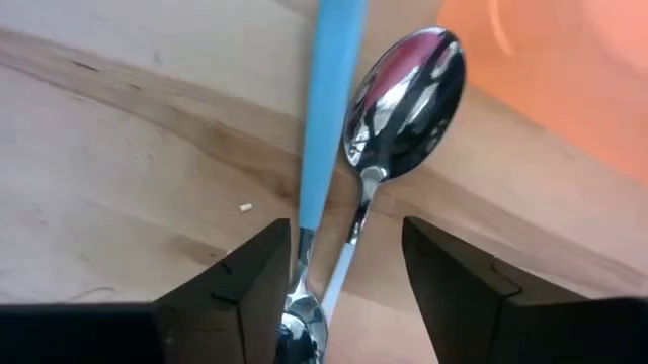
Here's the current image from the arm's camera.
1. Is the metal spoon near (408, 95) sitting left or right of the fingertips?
right
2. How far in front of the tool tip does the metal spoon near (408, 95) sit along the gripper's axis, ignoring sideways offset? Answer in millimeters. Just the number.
9
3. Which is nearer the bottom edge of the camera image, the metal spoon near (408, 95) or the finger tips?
the finger tips
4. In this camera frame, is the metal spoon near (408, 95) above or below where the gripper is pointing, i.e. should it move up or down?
up
